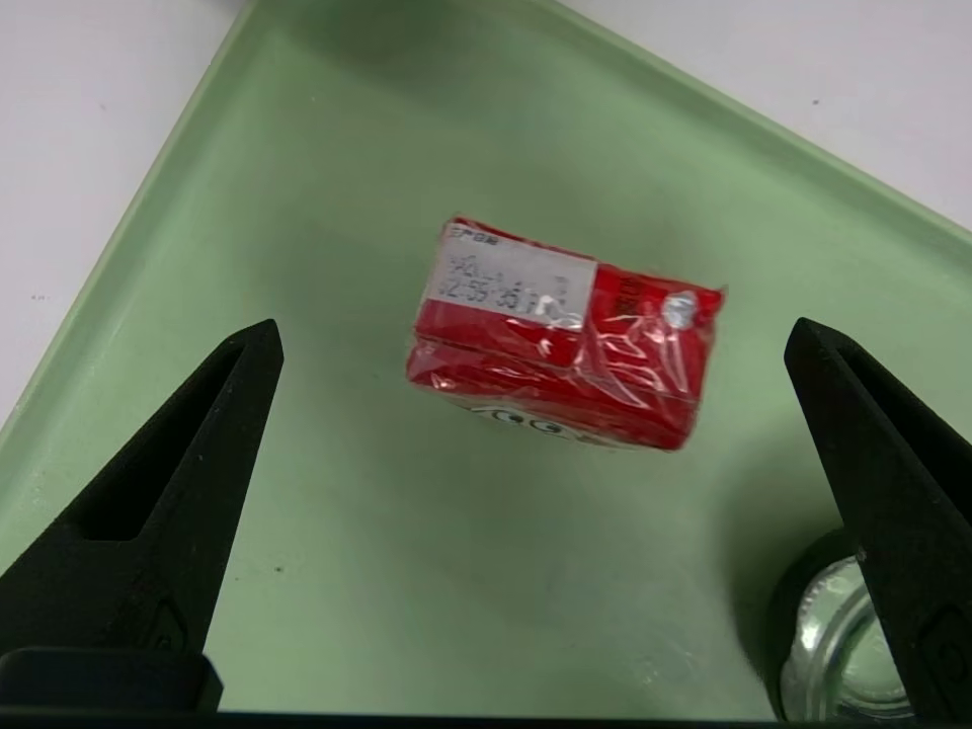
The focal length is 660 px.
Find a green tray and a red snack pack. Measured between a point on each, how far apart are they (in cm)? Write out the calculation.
Green tray: pixel (485, 568), depth ≈ 19.2 cm
Red snack pack: pixel (562, 340), depth ≈ 9.9 cm
Offset across the image ≈ 6.3 cm
Depth offset = 19.2 - 9.9 = 9.3 cm
Straight-line distance = sqrt(offset across the image^2 + depth offset^2) = sqrt(6.3^2 + 9.3^2) = 11.2 cm
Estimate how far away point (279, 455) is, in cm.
19.5
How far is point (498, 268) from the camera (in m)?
0.101
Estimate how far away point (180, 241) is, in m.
0.197
